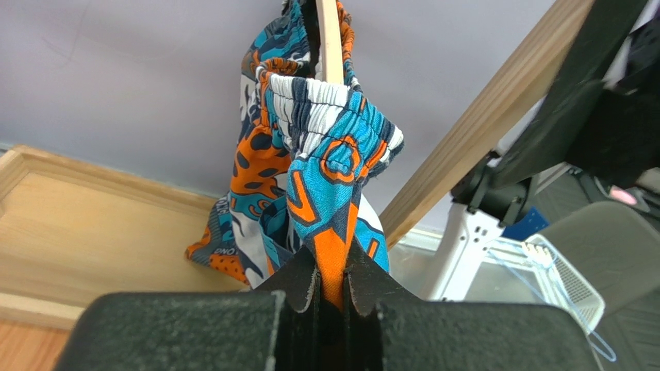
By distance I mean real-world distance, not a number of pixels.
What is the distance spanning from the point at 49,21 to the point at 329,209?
0.555m

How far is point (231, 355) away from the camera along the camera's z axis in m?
0.030

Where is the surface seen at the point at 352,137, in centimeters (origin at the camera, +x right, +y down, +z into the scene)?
(0.6, -1.7, 11.2)

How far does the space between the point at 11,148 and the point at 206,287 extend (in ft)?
1.368

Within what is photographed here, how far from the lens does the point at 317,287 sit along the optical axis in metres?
0.080

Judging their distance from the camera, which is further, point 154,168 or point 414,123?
point 154,168

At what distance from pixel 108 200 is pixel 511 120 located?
1.997ft

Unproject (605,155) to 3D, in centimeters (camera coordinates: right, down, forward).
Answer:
(15.9, -1.9, 19.4)

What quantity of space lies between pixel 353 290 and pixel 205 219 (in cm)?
58.1

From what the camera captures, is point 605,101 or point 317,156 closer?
point 317,156

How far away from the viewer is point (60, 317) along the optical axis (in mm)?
408

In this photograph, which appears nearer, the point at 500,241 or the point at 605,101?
the point at 605,101

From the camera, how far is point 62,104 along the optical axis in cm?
53.0

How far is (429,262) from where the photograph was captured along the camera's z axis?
2.448ft

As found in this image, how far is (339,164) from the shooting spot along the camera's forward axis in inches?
4.30

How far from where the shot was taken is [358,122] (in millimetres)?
112

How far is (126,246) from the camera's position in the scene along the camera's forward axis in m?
0.529

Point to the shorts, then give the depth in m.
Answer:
[333, 147], 0.111 m
